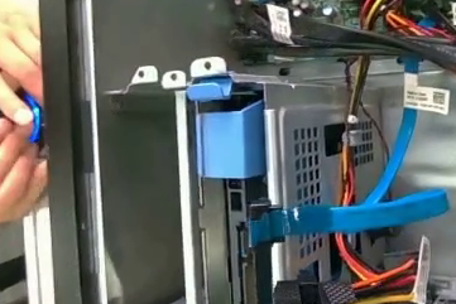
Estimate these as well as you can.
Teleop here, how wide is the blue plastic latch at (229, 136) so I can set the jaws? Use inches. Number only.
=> 1.1
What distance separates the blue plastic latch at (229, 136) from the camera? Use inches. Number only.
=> 7.7
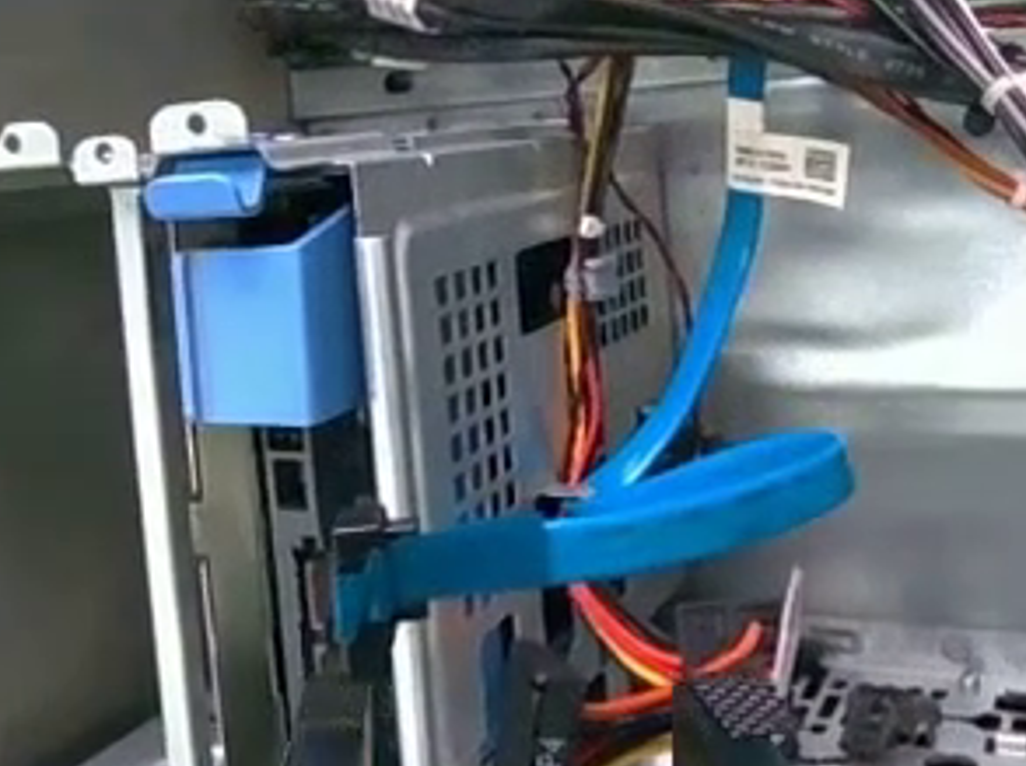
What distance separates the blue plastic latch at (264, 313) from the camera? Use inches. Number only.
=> 8.0
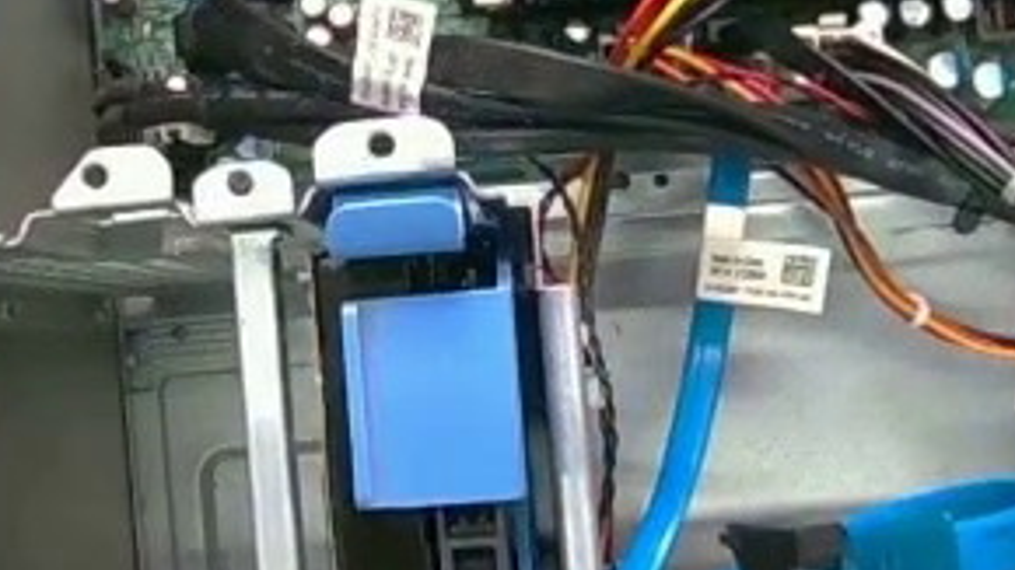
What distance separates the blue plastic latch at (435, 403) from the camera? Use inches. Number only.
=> 6.7
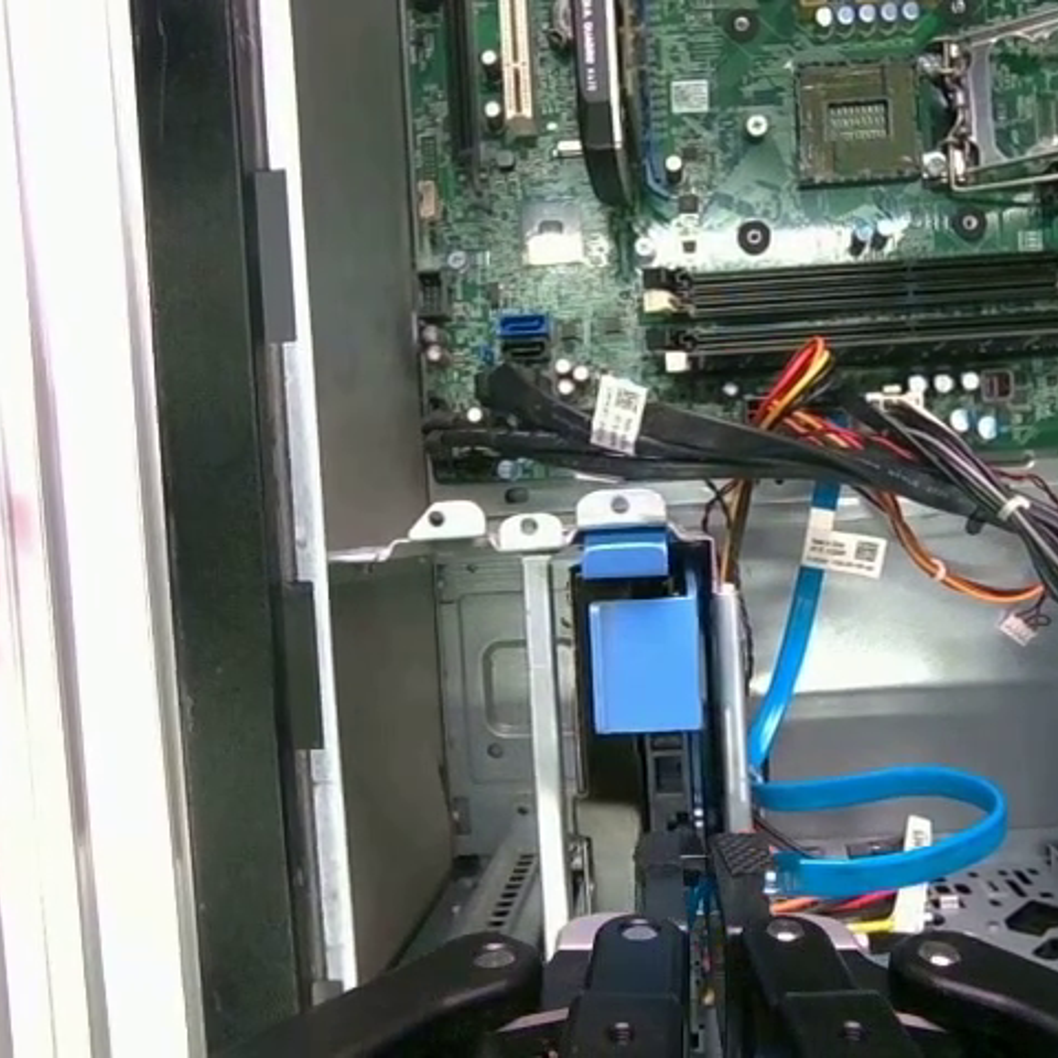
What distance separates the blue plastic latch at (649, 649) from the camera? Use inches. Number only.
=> 6.7
